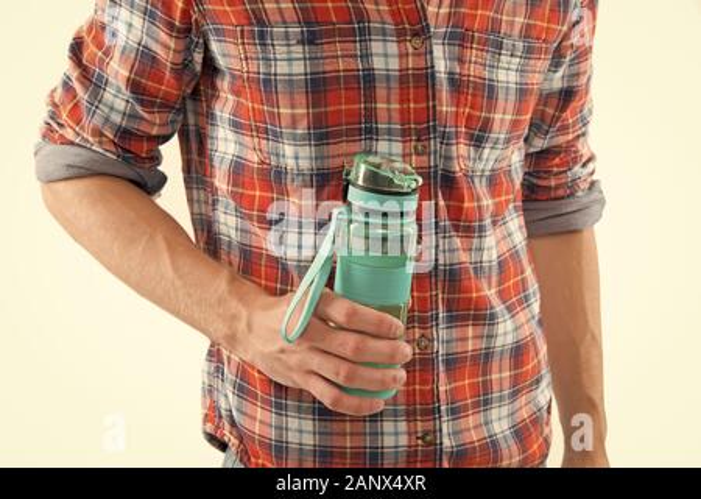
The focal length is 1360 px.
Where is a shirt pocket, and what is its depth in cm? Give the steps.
Pixel: (301, 94)
Edge pixels: (292, 25), (312, 172)
Span in the image = √((312 - 292)² + (172 - 25)²) = 148 px
True span ≈ 13.8 cm
Depth = focal length · true span / span in the image = 1360 · 13.8 / 148 = 126.8 cm
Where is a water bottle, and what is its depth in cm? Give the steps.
Pixel: (365, 247)
Edge pixels: (343, 387), (393, 159)
Span in the image = √((393 - 343)² + (387 - 159)²) = 233 px
True span ≈ 19.9 cm
Depth = focal length · true span / span in the image = 1360 · 19.9 / 233 = 116.2 cm
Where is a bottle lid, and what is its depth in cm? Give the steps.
Pixel: (382, 175)
Edge pixels: (346, 169), (421, 181)
Span in the image = √((421 - 346)² + (181 - 169)²) = 76 px
True span ≈ 6.4 cm
Depth = focal length · true span / span in the image = 1360 · 6.4 / 76 = 114.5 cm
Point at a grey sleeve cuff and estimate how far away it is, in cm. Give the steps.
Pixel: (91, 166)
Edge pixels: (35, 156), (165, 180)
Span in the image = √((165 - 35)² + (180 - 156)²) = 132 px
True span ≈ 12.7 cm
Depth = focal length · true span / span in the image = 1360 · 12.7 / 132 = 130.8 cm
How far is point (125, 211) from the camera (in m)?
1.297
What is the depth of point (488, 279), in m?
1.377
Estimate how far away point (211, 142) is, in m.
1.331
